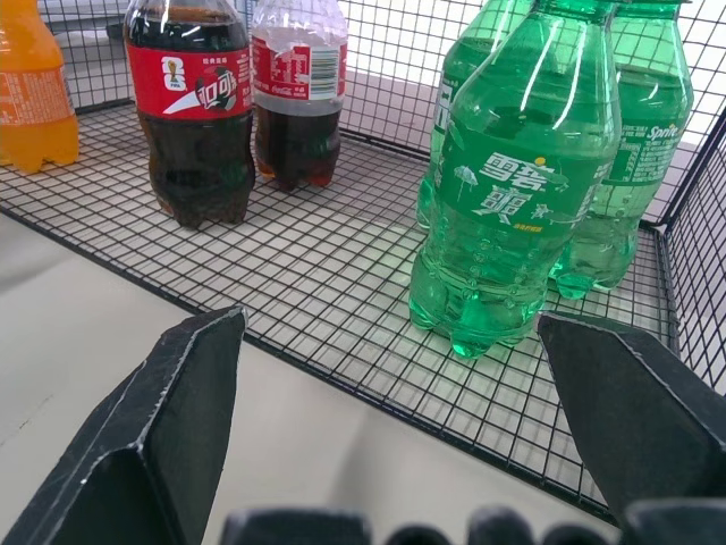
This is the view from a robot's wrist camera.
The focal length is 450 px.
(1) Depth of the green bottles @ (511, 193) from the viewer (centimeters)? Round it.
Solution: 17
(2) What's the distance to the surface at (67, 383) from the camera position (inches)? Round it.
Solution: 7
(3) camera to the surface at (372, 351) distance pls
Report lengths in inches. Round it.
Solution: 9
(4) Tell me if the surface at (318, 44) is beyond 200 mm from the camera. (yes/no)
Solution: Yes
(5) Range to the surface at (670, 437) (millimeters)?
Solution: 64
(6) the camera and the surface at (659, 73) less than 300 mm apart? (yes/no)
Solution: Yes
